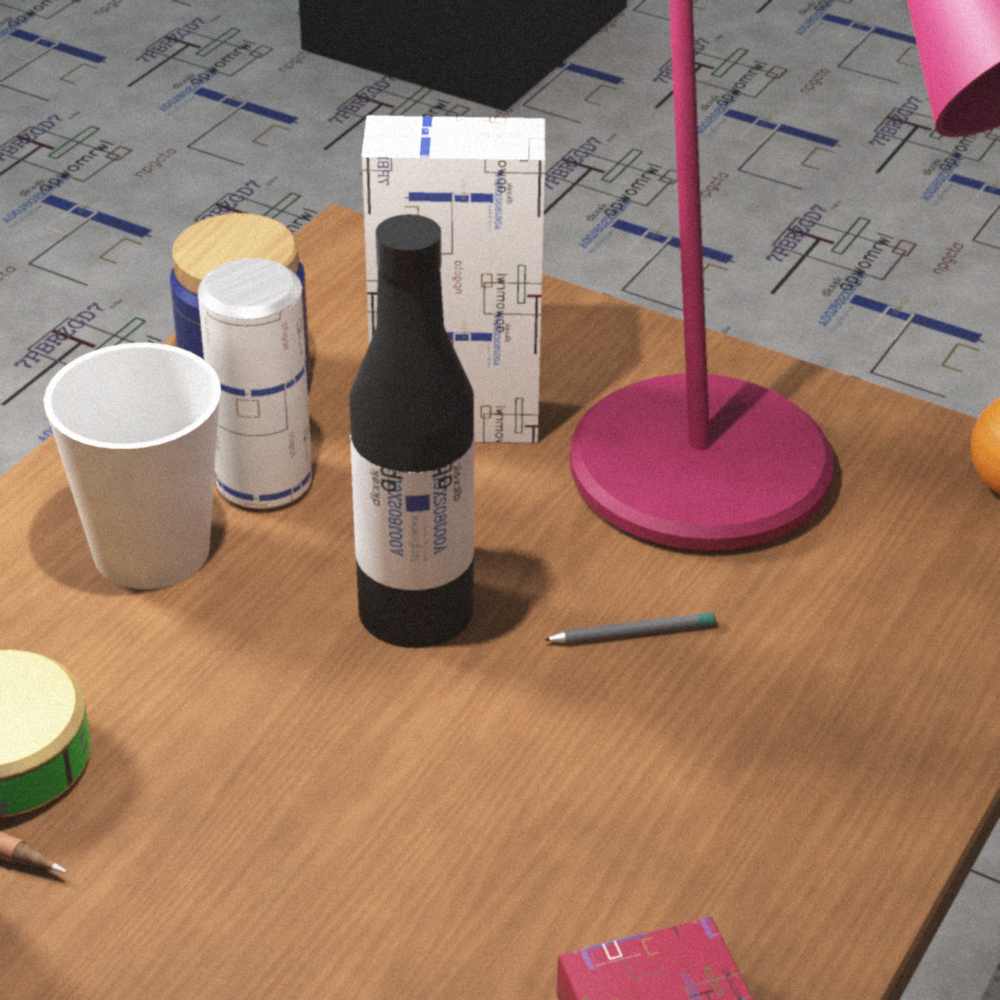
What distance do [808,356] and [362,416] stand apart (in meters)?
1.554

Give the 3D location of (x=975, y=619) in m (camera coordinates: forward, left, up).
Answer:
(1.146, -0.247, -0.062)

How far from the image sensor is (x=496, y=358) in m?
1.218

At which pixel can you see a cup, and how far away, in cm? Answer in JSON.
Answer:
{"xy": [140, 483], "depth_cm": 110.0}

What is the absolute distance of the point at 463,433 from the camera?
105.4 centimetres

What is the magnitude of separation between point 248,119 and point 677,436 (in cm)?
181.9

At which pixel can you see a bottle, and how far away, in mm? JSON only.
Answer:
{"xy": [412, 452], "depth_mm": 1044}

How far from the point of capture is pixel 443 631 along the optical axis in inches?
44.22

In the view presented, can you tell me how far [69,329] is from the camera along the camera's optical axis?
2.563m

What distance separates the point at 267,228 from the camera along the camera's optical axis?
124.4 centimetres

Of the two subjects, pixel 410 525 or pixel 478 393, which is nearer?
pixel 410 525

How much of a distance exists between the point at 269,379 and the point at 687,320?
22.6 centimetres

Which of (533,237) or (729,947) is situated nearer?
(729,947)

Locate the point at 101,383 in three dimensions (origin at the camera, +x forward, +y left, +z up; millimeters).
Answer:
(1150, 207, 61)

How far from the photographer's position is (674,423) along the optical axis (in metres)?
1.242

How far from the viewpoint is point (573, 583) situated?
1164mm

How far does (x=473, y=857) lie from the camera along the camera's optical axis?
1.018 metres

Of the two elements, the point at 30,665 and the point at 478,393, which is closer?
the point at 30,665

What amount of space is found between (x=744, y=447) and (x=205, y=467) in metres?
0.303
